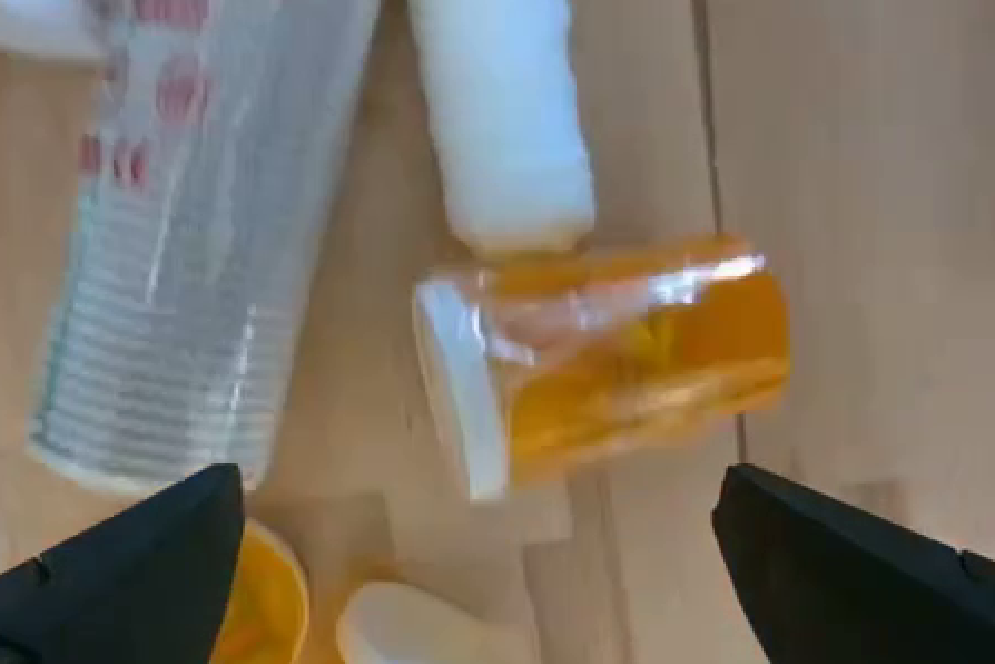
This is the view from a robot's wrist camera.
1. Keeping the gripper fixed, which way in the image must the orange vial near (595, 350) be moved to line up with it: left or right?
left
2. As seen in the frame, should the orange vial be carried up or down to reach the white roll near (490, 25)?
up
